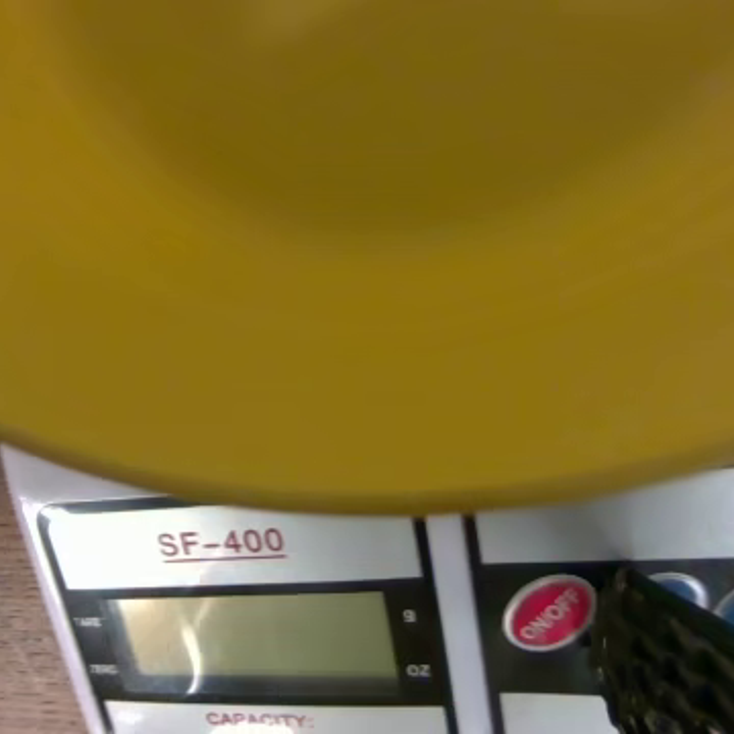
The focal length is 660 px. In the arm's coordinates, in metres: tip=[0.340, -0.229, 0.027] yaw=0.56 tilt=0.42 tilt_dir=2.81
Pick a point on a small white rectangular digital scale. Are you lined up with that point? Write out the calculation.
Small white rectangular digital scale: at (253, 620)
Where the gripper would land: (313, 567)
Offset right in the picture: about -0.011 m
Offset up in the picture: about -0.012 m
Picture right, in the arm's axes = (cos(yaw), sin(yaw)) = (cos(0.56), sin(0.56)) = (0.847, 0.531)
Picture up, in the arm's axes = (-sin(yaw), cos(yaw)) = (-0.531, 0.847)
Move = offset right * picture right + offset up * picture up = -0.011 * (0.847, 0.531) + (-0.012) * (-0.531, 0.847) = (-0.003, -0.016) m
Target = tip + move = (0.340, -0.229) + (-0.003, -0.016) = (0.337, -0.245) m
Distance to move = sqrt((-0.003)^2 + (-0.016)^2) = 0.016 m
Lined up (within 0.02 m)? 0.016 < 0.02, so yes
